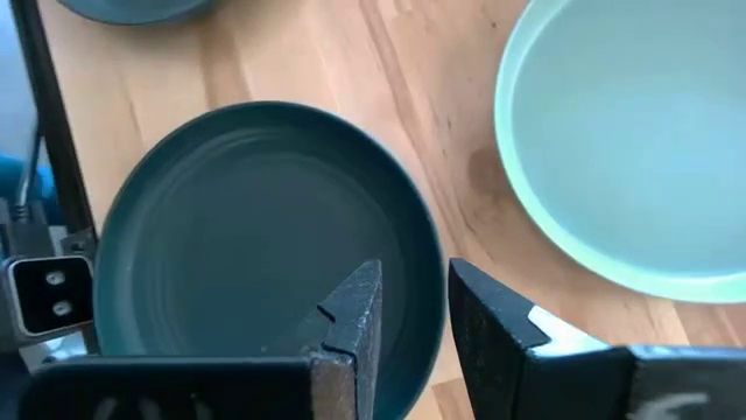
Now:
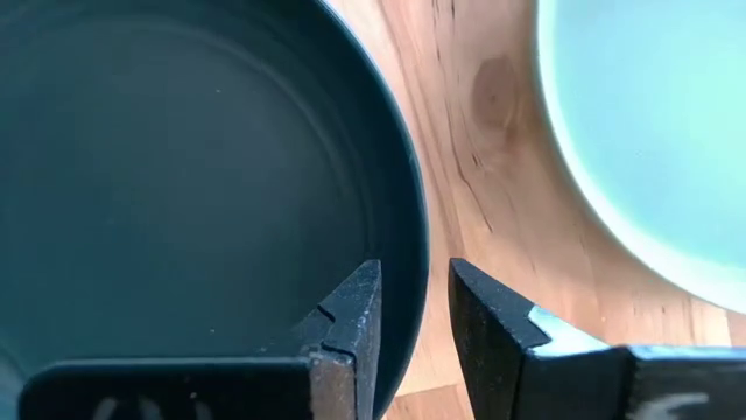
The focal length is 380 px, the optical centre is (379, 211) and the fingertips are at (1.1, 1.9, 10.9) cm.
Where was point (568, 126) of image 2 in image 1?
[531, 186]
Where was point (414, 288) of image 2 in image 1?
[435, 317]
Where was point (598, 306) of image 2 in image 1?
[578, 307]
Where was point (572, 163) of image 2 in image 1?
[531, 208]
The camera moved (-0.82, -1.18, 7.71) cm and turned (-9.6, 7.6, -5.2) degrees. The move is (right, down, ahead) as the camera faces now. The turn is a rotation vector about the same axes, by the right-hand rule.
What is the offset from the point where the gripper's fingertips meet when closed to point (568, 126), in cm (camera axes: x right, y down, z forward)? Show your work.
Same point in image 1: (531, 186)
Lens distortion: small
With the camera's turn undone = (531, 186) rotated by (9.6, -7.6, 5.2) degrees = (482, 135)
Parallax in x = 482 - 568 = -86 px
Pixels from centre = 482 - 379 = 103 px
Depth = (focal length * move right - pixels from centre * move ahead) / parallax = (380 * (-0.82) - 103 * 7.71) / (-86) = (-311.6 - 794.13) / (-86) = -1105.73 / (-86) = 12.9 cm
Right of the camera = (x - centre x) * depth / focal length = (568 - 379) * 12.9 / 380 = 6.4 cm
Down from the camera = (y - centre y) * depth / focal length = (126 - 211) * 12.9 / 380 = -2.9 cm
From the fingertips = (right, down, depth) - fingertips = (6.4, -2.9, 12.9) - (1.1, 1.9, 10.9) = (5.3, -4.8, 2.0) cm
Between the fingers? no
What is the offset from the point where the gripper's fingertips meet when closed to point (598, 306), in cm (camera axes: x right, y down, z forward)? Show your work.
Same point in image 1: (578, 307)
Lens distortion: small
With the camera's turn undone = (578, 307) rotated by (9.6, -7.6, 5.2) degrees = (507, 252)
Parallax in x = 507 - 598 = -91 px
Pixels from centre = 507 - 379 = 128 px
Depth = (focal length * move right - pixels from centre * move ahead) / parallax = (380 * (-0.82) - 128 * 7.71) / (-91) = (-311.6 - 986.88) / (-91) = -1298.48 / (-91) = 14.3 cm
Right of the camera = (x - centre x) * depth / focal length = (598 - 379) * 14.3 / 380 = 8.2 cm
Down from the camera = (y - centre y) * depth / focal length = (306 - 211) * 14.3 / 380 = 3.6 cm
From the fingertips = (right, down, depth) - fingertips = (8.2, 3.6, 14.3) - (1.1, 1.9, 10.9) = (7.1, 1.7, 3.4) cm
Between the fingers? no
